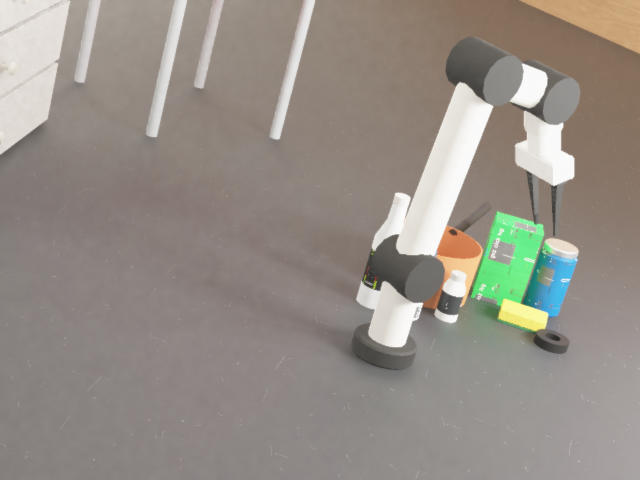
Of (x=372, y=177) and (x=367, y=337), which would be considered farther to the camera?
(x=372, y=177)

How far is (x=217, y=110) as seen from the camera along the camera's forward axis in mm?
3596

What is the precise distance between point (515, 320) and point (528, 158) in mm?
392

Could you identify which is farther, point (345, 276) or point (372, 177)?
point (372, 177)

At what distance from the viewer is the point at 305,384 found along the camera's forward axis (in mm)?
2250

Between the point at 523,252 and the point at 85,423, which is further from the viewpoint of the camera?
the point at 523,252

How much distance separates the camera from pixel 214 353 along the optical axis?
2270 millimetres

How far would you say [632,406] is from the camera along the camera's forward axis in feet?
8.230

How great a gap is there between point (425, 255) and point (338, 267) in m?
0.470

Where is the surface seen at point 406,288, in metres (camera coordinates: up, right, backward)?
(-0.084, 0.150, -2.321)

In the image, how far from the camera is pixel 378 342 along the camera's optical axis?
239.5cm

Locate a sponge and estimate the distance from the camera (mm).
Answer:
(522,316), 2708 mm

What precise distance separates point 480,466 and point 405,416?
162mm

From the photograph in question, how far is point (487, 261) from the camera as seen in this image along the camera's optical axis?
2779 mm

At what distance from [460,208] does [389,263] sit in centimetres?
103.5

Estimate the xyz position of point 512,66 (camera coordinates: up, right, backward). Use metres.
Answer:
(0.290, 0.322, -2.231)

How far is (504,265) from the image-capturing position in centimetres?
277.6

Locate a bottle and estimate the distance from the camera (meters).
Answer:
(451, 297), 2.637 meters

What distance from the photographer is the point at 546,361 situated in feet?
8.532
